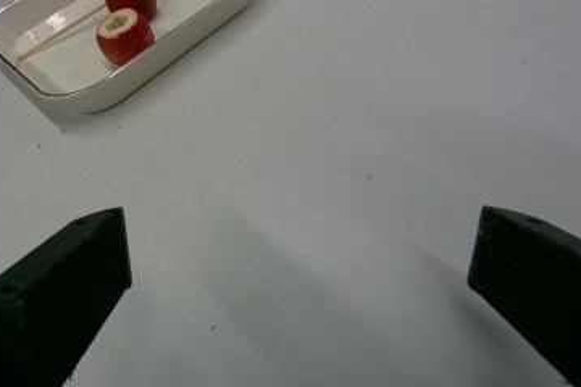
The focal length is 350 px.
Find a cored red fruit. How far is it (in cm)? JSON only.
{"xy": [125, 31], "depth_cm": 18.5}
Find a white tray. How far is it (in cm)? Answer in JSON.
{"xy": [70, 74], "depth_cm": 20.9}
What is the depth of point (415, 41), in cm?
17.0
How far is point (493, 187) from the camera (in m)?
0.121
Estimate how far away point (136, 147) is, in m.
0.167
